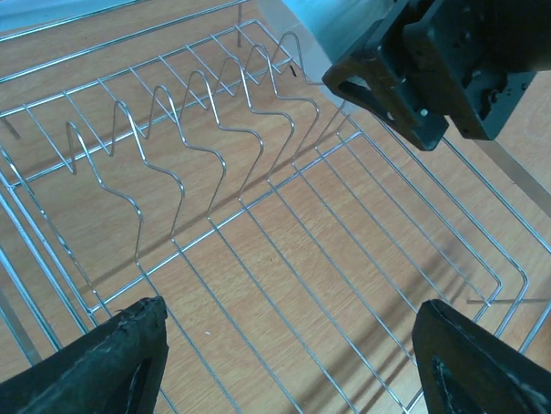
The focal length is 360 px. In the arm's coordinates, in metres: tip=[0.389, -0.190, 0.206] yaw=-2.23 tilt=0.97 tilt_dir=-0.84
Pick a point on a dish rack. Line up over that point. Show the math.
Dish rack: at (219, 154)
Going straight down, the gripper lands at: (224, 359)
Error right in the image ≈ -0.022 m
Error up in the image ≈ 0.172 m
Image right, in the arm's axes = (cos(yaw), sin(yaw)) = (cos(-2.23), sin(-2.23)) = (-0.612, -0.790)
Image up, in the arm's axes = (-sin(yaw), cos(yaw)) = (0.790, -0.612)
Move = error right × image right + error up × image up = -0.022 × (-0.612, -0.790) + 0.172 × (0.790, -0.612) = (0.149, -0.088) m
Target = tip + move = (0.389, -0.190) + (0.149, -0.088) = (0.538, -0.278) m
Length of the move = √(0.149² + (-0.088)²) = 0.173 m
Lined up already (within 0.02 m)? 0.173 ≥ 0.02, so no
